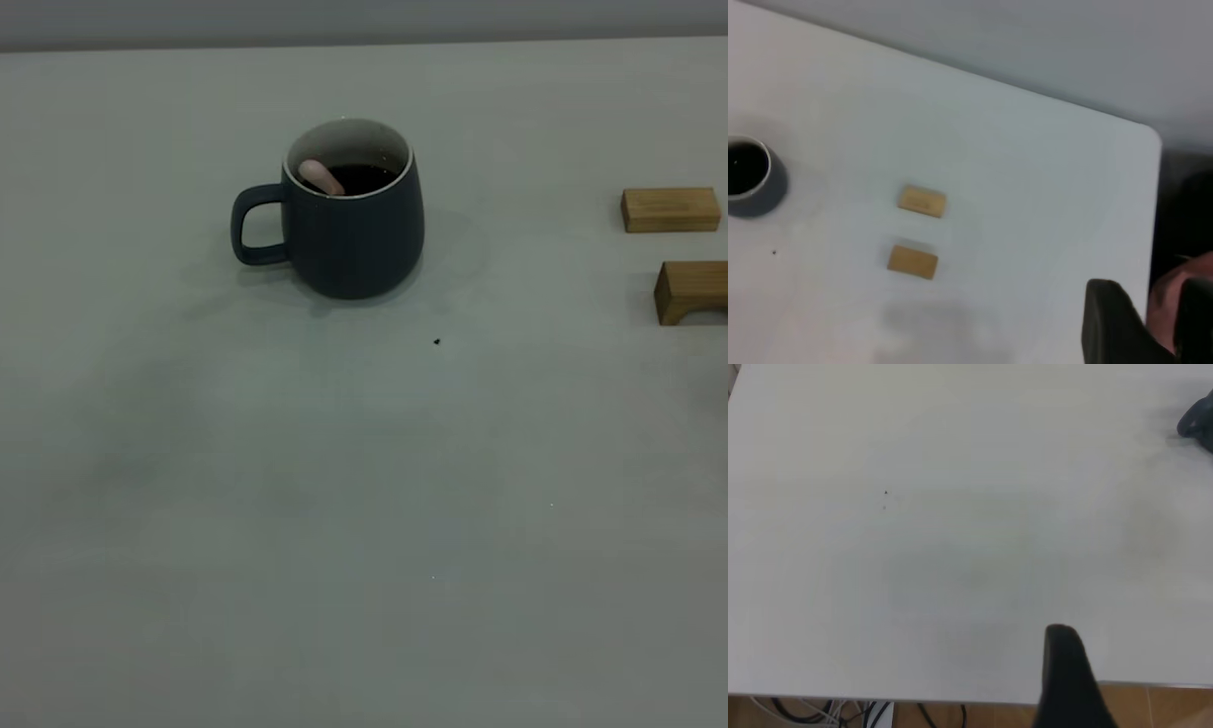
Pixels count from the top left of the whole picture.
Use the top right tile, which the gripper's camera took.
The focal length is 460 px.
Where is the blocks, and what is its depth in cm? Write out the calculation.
Pixel: (912, 260)
Opposite edges: (890, 256), (936, 267)
Span in pixels = √((936 − 890)² + (267 − 256)²) = 47 px
Real span ≈ 6.0 cm
Distance = focal length × real span ÷ span in pixels = 460 × 6.0 ÷ 47 = 58.7 cm
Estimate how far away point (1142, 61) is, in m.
0.62
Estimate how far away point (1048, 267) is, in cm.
66.0
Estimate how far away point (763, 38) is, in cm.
67.0
